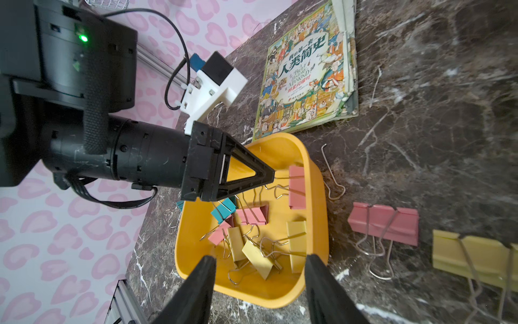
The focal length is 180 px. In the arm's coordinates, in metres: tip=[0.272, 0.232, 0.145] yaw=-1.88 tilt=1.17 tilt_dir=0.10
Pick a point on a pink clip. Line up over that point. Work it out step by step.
Pink clip: pixel (403, 228)
Going straight down, the gripper lands at: (350, 272)
Error right in the image ≈ 0.056 m
Error up in the image ≈ 0.028 m
Image right, in the arm's axes = (cos(yaw), sin(yaw)) = (cos(-1.88), sin(-1.88)) = (-0.304, -0.953)
Image up, in the arm's axes = (-sin(yaw), cos(yaw)) = (0.953, -0.304)
Move = error right * image right + error up * image up = 0.056 * (-0.304, -0.953) + 0.028 * (0.953, -0.304) = (0.010, -0.062) m
Target = tip + move = (0.272, 0.232) + (0.010, -0.062) = (0.282, 0.170) m
Length of the move = sqrt(0.010^2 + (-0.062)^2) = 0.063 m
Already lined up (within 0.02 m)? 0.063 >= 0.02, so no
